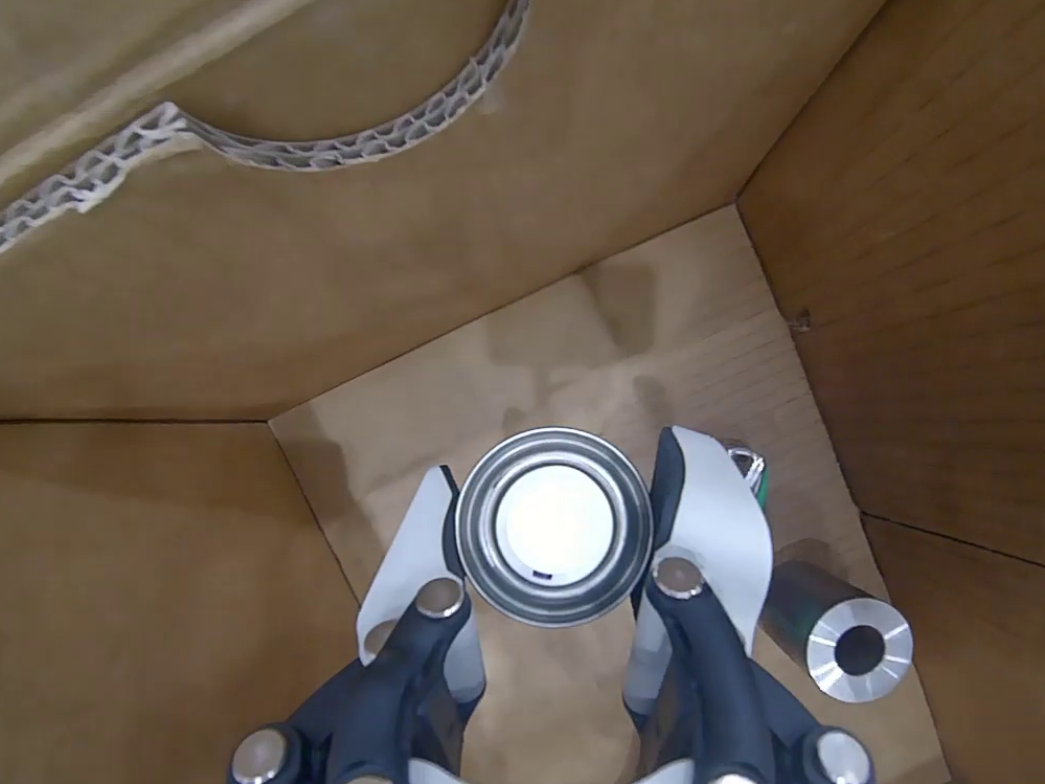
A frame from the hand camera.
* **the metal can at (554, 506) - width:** 4.0cm.
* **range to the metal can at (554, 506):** 10.1cm.
